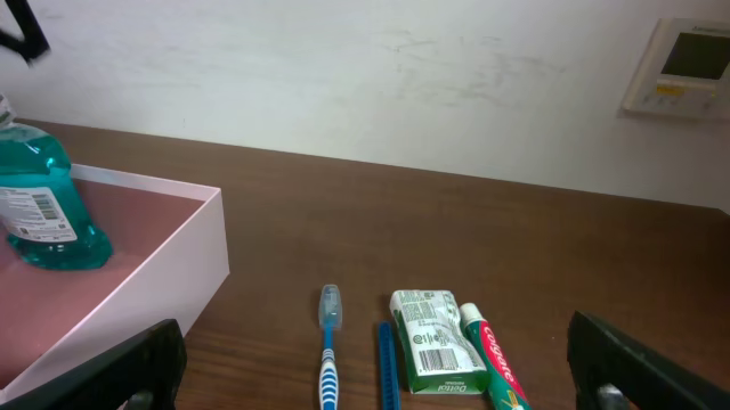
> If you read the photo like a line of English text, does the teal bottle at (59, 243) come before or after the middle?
before
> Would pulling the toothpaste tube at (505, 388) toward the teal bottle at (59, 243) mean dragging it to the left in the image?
yes
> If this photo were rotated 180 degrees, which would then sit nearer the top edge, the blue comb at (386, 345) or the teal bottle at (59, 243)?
the blue comb
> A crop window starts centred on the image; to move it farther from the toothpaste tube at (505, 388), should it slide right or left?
left
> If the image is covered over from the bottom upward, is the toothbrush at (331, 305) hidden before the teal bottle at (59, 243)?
yes
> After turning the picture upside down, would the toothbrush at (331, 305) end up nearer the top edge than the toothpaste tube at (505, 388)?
no
